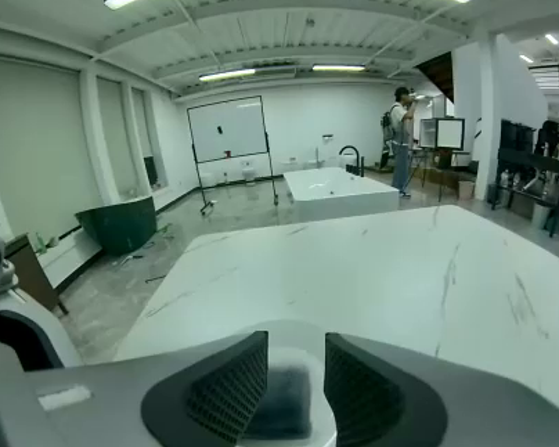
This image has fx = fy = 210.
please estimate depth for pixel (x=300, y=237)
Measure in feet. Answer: 1.4ft.
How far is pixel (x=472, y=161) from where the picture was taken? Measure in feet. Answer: 9.9ft.
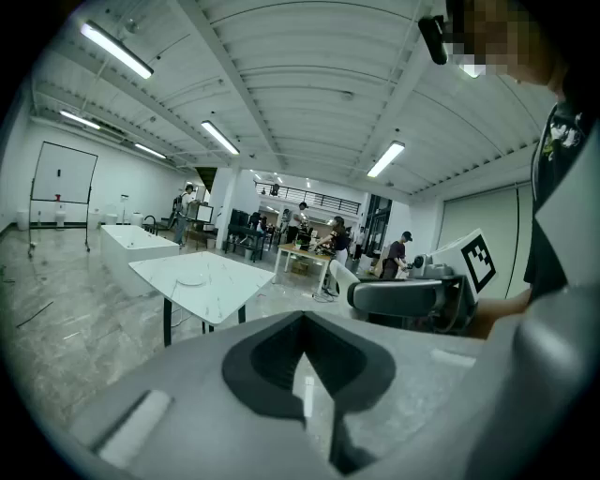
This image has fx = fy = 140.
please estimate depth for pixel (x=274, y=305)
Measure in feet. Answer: 6.4ft.
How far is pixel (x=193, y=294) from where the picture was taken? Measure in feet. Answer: 1.7ft.
